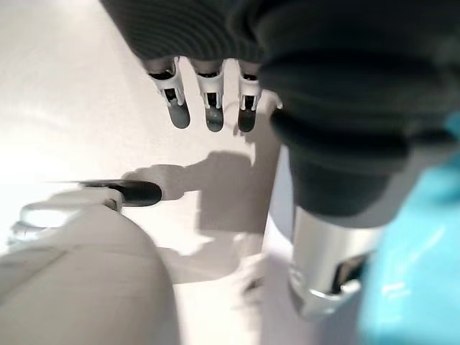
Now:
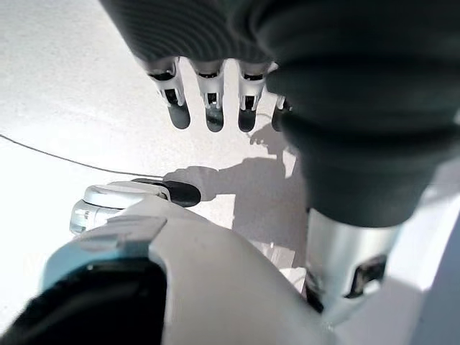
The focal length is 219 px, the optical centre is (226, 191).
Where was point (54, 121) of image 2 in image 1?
out of view
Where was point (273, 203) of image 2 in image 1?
[242, 196]
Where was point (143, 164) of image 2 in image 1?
[94, 165]
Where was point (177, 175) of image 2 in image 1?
[136, 173]
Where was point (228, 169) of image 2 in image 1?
[194, 165]
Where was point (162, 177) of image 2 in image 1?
[119, 177]
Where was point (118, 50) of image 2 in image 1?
[51, 39]
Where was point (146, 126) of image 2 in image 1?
[94, 123]
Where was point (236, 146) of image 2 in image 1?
[197, 139]
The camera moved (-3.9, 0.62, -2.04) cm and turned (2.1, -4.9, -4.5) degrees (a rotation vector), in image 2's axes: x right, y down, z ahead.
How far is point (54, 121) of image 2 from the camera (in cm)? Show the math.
Same point in image 1: out of view, so can't triangulate
Depth by eye ≈ 45.7 cm
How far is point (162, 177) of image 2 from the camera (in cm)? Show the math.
Same point in image 1: (119, 177)
Lens distortion: small
With the camera's turn undone = (119, 177) rotated by (-2.1, 4.9, 4.5) degrees = (143, 178)
Shift in x = 143 - 162 = -19 px
Pixels from centre = 143 - 226 = -83 px
Depth = (focal length * move right - pixels from centre * move ahead) / shift = (219 * (-3.9) - (-83) * (-2.04)) / (-19) = (-854.1 - 169.32) / (-19) = -1023.42 / (-19) = 53.9 cm
